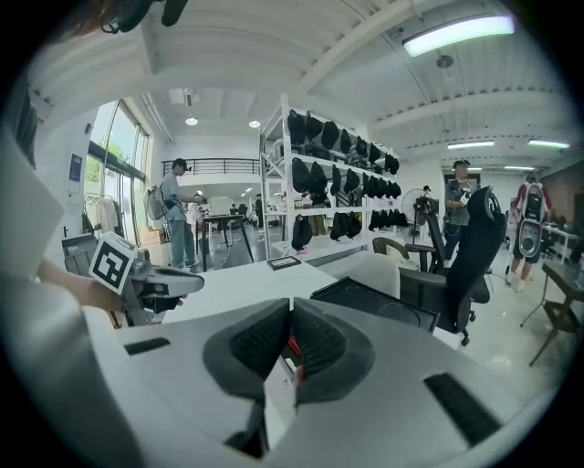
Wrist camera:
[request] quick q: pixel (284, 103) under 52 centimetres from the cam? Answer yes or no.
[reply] no
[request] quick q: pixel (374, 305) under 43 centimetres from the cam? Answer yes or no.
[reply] yes
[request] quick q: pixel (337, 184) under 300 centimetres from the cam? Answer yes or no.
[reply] yes
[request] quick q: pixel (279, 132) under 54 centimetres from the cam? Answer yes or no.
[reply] no
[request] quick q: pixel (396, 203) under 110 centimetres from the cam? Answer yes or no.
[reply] no
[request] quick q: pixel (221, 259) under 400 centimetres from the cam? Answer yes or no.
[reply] yes
